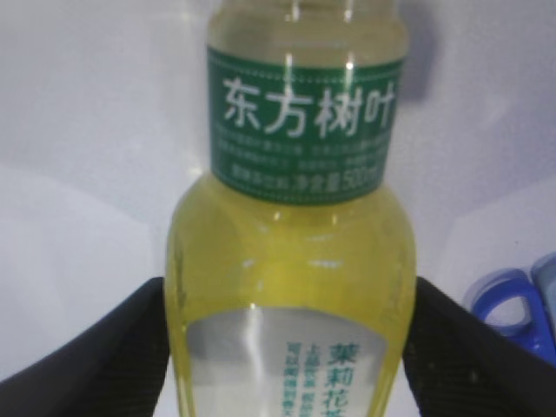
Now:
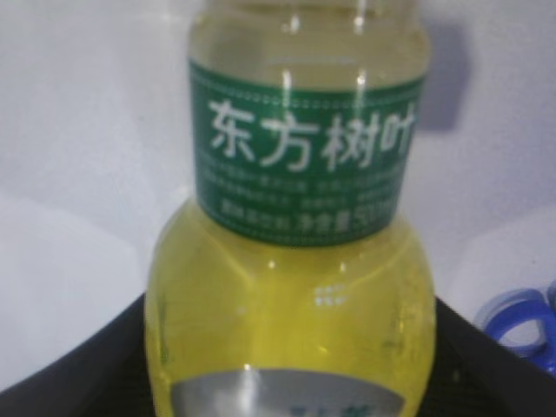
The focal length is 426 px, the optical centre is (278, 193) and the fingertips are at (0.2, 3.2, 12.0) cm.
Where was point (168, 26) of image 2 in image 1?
[189, 25]
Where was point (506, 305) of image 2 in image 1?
[492, 285]
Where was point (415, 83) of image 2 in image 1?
[394, 65]
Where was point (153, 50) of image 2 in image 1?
[174, 46]
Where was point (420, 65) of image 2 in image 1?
[399, 50]
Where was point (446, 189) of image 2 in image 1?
[430, 171]
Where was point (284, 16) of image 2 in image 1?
[287, 8]
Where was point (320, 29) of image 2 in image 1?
[316, 19]
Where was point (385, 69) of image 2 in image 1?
[368, 51]
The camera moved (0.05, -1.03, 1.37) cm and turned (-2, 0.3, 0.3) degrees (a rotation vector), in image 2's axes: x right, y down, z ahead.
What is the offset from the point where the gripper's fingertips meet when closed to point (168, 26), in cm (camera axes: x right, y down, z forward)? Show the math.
Same point in image 1: (189, 25)
Lens distortion: small
Without the rotation = (189, 25) rotated by (2, -0.3, -0.3) degrees = (184, 8)
Disparity in y = 8 - 26 = -18 px
Pixels from centre = 8 - 193 = -185 px
Depth = (focal length × move down - pixels from centre × move ahead) / disparity = (426 × (-1.03) - (-185) × 1.37) / (-18) = (-438.78 - (-253.45)) / (-18) = -185.33 / (-18) = 10.3 cm
Right of the camera = (x - centre x) × depth / focal length = (168 - 278) × 10.3 / 426 = -2.7 cm
Down from the camera = (y - centre y) × depth / focal length = (26 - 193) × 10.3 / 426 = -4.0 cm
From the fingertips = (right, down, depth) - fingertips = (-2.7, -4.0, 10.3) - (0.2, 3.2, 12.0) = (-2.9, -7.2, -1.7) cm
Between the fingers? no
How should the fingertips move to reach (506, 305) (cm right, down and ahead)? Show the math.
Same point in image 1: (492, 285)
Lens distortion: small
Without the rotation = (492, 285) rotated by (2, -0.3, -0.3) degrees = (488, 268)
Disparity in y = 268 - 305 = -37 px
Pixels from centre = 268 - 193 = 75 px
Depth = (focal length × move down - pixels from centre × move ahead) / disparity = (426 × (-1.03) - 75 × 1.37) / (-37) = (-438.78 - 102.75) / (-37) = -541.53 / (-37) = 14.6 cm
Right of the camera = (x - centre x) × depth / focal length = (506 - 278) × 14.6 / 426 = 7.8 cm
Down from the camera = (y - centre y) × depth / focal length = (305 - 193) × 14.6 / 426 = 3.8 cm
From the fingertips = (right, down, depth) - fingertips = (7.8, 3.8, 14.6) - (0.2, 3.2, 12.0) = (7.6, 0.6, 2.6) cm
Between the fingers? no
